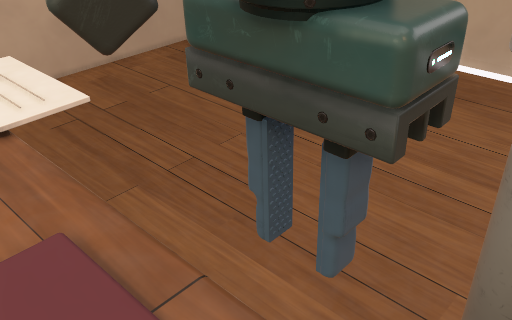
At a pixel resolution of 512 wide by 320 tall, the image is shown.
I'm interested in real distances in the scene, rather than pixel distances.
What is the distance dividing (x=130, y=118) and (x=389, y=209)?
1.406 meters

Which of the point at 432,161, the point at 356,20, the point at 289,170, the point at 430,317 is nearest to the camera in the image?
the point at 356,20

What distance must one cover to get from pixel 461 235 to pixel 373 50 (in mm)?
1643

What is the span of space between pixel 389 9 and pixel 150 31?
3425 millimetres

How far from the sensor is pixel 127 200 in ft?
6.081

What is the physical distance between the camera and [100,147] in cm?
222.2

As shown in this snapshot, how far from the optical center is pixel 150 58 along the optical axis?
3282mm

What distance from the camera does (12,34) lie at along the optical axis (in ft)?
8.929

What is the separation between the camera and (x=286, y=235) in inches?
65.00

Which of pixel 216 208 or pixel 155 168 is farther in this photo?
pixel 155 168

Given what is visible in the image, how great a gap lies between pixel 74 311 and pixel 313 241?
1.268 m

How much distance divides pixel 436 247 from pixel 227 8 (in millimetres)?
1555

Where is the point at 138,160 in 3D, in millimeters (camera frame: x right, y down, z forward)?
(-519, 2, 2111)

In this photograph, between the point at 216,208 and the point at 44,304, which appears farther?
the point at 216,208

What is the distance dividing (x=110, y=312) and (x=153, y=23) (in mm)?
3219

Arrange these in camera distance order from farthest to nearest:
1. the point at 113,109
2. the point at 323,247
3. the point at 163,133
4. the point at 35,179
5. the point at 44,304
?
1. the point at 113,109
2. the point at 163,133
3. the point at 35,179
4. the point at 44,304
5. the point at 323,247

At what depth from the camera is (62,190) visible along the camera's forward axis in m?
0.602

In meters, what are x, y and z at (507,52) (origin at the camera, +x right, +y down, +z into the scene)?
(1.469, -0.628, 2.794)

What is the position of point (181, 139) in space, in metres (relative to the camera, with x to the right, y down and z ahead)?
(-0.353, -0.097, 2.268)

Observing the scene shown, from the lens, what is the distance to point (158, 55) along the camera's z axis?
3.332m

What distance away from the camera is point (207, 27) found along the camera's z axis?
204 mm

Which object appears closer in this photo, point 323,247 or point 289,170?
point 323,247

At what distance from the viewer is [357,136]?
0.171 meters
